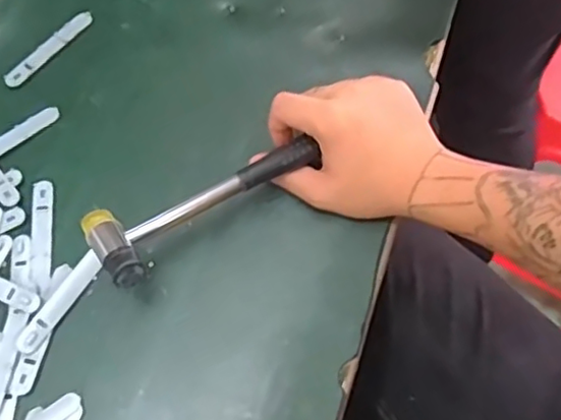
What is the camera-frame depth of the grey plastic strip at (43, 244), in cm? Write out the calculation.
Edge pixels: (44, 180), (40, 294)
Physical size across the view ≈ 8.6 cm
Apparent size = sqrt((44 - 40)^2 + (294 - 180)^2) = 114 px
Focal length ≈ 640 px
Depth = focal length * physical size / apparent size = 640 * 8.6 / 114 = 48.3 cm
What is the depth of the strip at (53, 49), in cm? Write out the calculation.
Edge pixels: (6, 85), (90, 12)
Physical size across the view ≈ 9.7 cm
Apparent size = sqrt((90 - 6)^2 + (85 - 12)^2) = 111 px
Depth = focal length * physical size / apparent size = 640 * 9.7 / 111 = 55.9 cm
